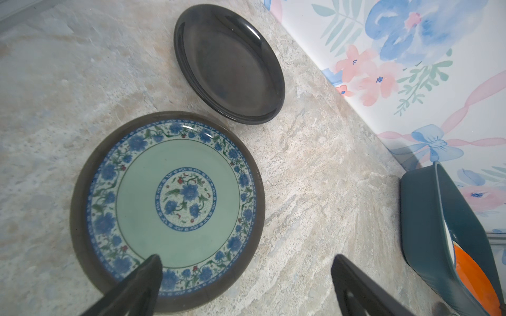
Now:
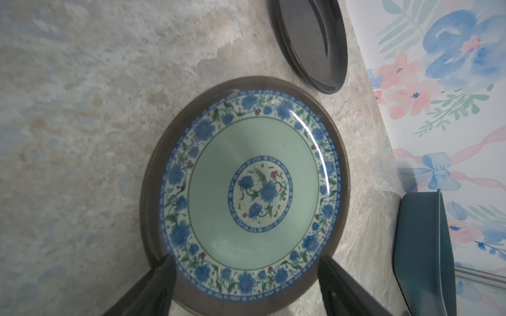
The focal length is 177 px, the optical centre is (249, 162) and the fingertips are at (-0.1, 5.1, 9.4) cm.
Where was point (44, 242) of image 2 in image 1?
out of view
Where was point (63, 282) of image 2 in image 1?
out of view
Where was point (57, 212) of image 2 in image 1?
out of view
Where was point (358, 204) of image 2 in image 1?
[337, 210]
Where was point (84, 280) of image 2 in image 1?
out of view
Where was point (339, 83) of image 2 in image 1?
[278, 104]
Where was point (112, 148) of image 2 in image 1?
[32, 263]
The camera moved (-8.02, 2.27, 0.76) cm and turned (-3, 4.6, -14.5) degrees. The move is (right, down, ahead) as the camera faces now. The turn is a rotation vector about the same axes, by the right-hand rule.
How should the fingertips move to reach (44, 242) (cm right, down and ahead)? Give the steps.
Match in image 1: out of view, so can't triangulate
Depth ≈ 7.5 cm
Right of the camera ≈ -8.7 cm
Down from the camera ≈ 3.2 cm
From the fingertips = (right, down, depth) - fingertips = (-8.7, 3.2, 7.5) - (-0.1, 5.1, 9.4) = (-8.6, -1.9, -1.9) cm
Between the fingers? no
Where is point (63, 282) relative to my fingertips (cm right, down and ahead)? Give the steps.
Match in image 1: out of view, so can't triangulate
Depth ≈ 7.7 cm
Right of the camera ≈ -8.1 cm
Down from the camera ≈ 4.9 cm
From the fingertips = (right, down, depth) - fingertips = (-8.1, 4.9, 7.7) - (-0.1, 5.1, 9.4) = (-8.0, -0.2, -1.7) cm
Between the fingers? no
